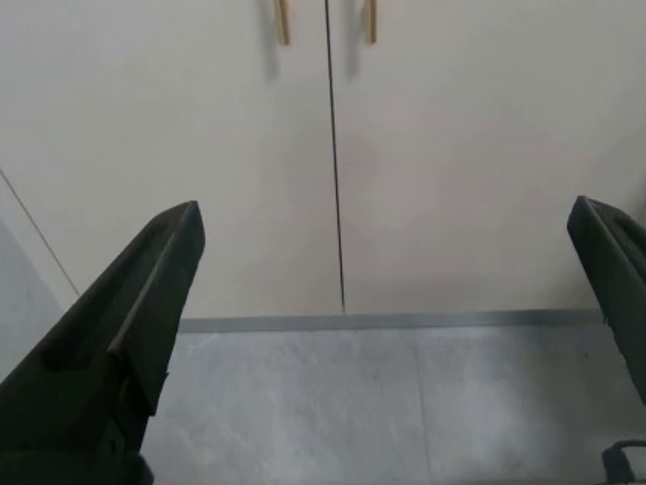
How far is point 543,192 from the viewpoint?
591 millimetres

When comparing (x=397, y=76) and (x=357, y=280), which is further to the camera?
(x=357, y=280)

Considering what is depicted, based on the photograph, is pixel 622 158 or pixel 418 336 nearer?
pixel 622 158

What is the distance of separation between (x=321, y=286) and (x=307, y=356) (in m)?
0.19

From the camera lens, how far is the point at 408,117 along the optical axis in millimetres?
520

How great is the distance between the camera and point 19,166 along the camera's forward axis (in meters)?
0.57

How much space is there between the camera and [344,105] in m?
0.51

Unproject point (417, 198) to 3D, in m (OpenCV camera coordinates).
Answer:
(0.115, -0.054, 0.597)

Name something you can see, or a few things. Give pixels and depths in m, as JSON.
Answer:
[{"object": "cabinet doors", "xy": [339, 128], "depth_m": 0.529}]

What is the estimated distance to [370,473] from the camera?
71.2 centimetres

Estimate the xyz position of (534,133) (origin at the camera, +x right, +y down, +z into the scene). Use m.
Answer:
(0.234, -0.122, 0.532)

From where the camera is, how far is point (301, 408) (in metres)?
0.78

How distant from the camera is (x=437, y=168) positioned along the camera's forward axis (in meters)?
0.57

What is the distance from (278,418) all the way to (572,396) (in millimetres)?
465

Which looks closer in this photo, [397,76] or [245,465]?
[397,76]

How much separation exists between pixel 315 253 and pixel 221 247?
12.3 centimetres

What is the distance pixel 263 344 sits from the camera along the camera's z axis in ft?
2.83

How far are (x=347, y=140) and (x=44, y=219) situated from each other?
0.39 meters
